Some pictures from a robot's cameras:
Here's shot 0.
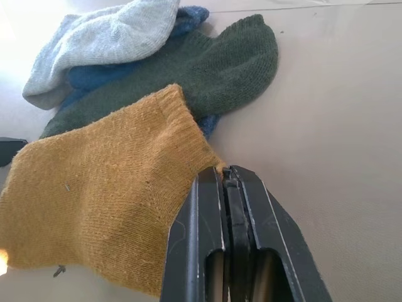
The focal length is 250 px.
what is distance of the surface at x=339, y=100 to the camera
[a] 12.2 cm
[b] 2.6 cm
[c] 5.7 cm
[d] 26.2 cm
[a]
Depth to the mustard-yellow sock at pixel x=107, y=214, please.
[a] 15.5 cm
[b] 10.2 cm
[b]
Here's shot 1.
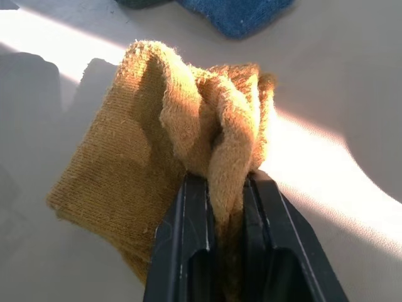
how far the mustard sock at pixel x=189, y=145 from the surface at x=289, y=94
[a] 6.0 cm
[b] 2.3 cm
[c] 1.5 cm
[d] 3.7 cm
[a]
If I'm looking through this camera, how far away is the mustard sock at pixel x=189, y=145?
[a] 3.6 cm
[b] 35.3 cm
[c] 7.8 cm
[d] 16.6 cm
[c]
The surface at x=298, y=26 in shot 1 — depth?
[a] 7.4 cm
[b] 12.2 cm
[b]
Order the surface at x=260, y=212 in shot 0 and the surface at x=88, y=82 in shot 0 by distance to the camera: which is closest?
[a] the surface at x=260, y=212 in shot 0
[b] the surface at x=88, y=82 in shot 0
[a]
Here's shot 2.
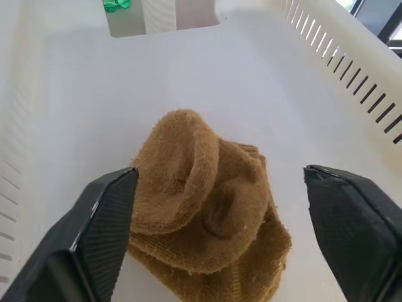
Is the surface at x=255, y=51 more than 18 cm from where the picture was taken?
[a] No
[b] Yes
[b]
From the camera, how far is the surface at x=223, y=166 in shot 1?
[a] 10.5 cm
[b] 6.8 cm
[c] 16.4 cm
[b]
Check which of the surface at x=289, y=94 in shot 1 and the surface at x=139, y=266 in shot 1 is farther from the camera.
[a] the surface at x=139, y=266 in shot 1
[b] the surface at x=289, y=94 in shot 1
[b]
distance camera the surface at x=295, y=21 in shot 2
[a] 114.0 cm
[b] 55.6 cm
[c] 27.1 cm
[c]
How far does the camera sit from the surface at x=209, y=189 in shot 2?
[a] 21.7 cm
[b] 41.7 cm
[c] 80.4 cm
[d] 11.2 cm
[d]
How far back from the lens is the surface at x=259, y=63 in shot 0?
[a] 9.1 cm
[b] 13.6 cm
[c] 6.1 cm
[b]
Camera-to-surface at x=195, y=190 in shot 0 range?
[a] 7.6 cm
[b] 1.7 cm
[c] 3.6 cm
[a]
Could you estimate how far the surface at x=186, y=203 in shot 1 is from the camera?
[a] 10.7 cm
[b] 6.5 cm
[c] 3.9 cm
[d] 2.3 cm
[b]
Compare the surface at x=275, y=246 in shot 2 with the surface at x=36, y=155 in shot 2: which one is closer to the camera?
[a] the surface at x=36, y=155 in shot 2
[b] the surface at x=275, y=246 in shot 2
[b]
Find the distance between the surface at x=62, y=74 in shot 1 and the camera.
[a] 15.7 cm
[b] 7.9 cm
[a]
